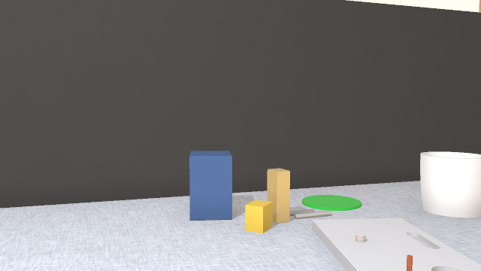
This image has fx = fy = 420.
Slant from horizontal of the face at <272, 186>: 90 deg
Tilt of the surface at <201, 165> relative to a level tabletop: 90 deg
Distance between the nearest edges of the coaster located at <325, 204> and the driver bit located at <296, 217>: 1.0 inches
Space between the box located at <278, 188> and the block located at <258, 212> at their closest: 0.6 inches
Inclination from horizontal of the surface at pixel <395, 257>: 0 deg
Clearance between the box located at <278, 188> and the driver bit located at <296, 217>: 0.5 inches
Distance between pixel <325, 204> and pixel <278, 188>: 5.1 inches
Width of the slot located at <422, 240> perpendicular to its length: 0.5 inches
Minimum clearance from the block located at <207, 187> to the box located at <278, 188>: 1.9 inches
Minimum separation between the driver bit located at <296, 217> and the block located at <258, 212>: 1.9 inches
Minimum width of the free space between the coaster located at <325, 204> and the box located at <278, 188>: 3.0 inches
